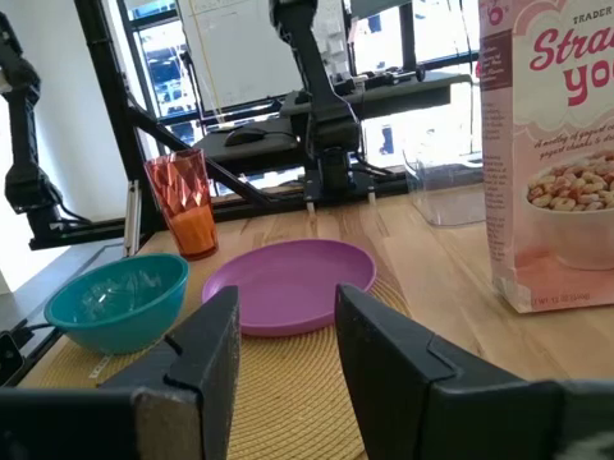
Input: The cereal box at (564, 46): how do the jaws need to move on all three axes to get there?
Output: The move is 0.204 m to the right, 0.076 m up and 0.214 m forward.
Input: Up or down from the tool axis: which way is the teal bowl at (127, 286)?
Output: In the end effector's frame, the vertical direction toward the teal bowl at (127, 286) is down.
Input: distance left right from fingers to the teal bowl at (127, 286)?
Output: My estimate is 0.160 m to the left.
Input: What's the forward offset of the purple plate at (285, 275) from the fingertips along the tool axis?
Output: Roughly 0.367 m.
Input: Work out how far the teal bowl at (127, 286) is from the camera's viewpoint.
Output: About 0.503 m from the camera.
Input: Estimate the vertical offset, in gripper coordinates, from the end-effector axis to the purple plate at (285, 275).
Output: For the arm to point straight at the purple plate at (285, 275), its up/down shift in the gripper frame is 0.174 m down.
